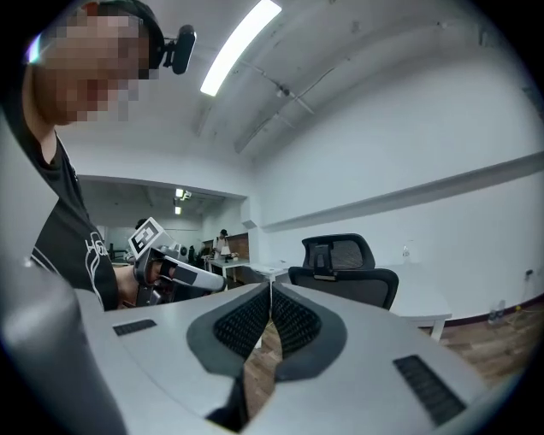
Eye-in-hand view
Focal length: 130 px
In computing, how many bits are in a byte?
Eight bits
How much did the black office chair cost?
I can't tell the chair's price from a photo.
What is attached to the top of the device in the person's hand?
A square black-and-white marker
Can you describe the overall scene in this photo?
This is a wide, fisheye view of a bright room with white walls and a long ceiling light. A person in a dark top with a device strapped to their head is on the left, holding a piece of equipment with a black-and-white marker on it. Dark gripper jaws are in the foreground, with office furniture and more of the room behind.
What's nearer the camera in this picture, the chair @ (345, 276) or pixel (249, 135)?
The chair @ (345, 276).
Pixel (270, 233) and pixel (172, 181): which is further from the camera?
Pixel (270, 233).
